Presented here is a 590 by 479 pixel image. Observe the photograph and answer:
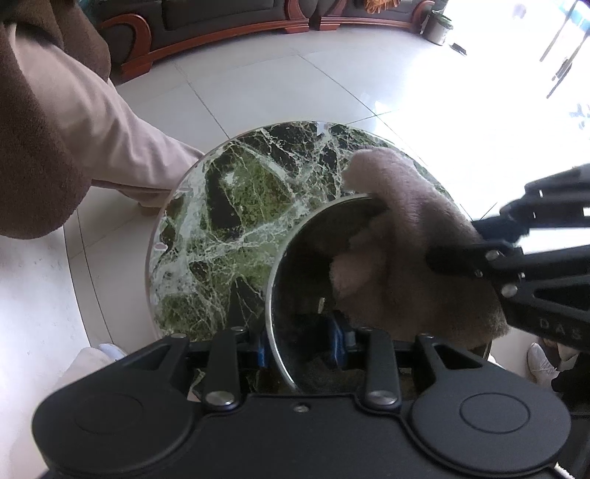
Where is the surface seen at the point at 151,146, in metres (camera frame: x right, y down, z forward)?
(-0.303, -0.217, 0.462)

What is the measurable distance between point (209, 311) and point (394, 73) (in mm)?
1527

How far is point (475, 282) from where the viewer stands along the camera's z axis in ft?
0.42

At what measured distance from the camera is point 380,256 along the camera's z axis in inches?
6.05

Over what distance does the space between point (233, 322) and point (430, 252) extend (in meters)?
0.13

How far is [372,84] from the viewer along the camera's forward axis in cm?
109.4

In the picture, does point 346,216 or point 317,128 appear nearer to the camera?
point 346,216

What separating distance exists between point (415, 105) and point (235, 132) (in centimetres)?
83.8

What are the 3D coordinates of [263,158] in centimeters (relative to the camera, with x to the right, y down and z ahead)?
(-3.4, -8.5, 23.2)

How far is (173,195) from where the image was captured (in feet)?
0.68

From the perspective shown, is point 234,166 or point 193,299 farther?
point 234,166

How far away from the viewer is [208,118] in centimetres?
88.5

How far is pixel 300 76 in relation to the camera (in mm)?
1050

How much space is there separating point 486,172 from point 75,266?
1565mm

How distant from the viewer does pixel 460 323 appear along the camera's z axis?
0.440 feet

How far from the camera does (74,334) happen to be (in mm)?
488

